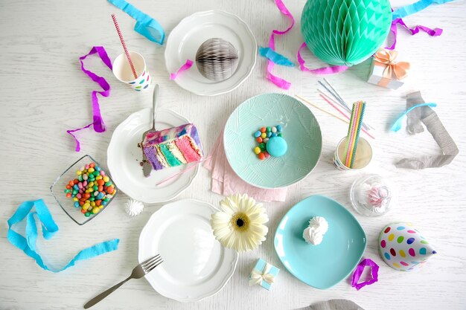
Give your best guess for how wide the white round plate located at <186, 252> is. 20.8 centimeters
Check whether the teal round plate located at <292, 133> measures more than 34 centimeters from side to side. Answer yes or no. No
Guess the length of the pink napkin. I'd guess 18.6 centimeters.
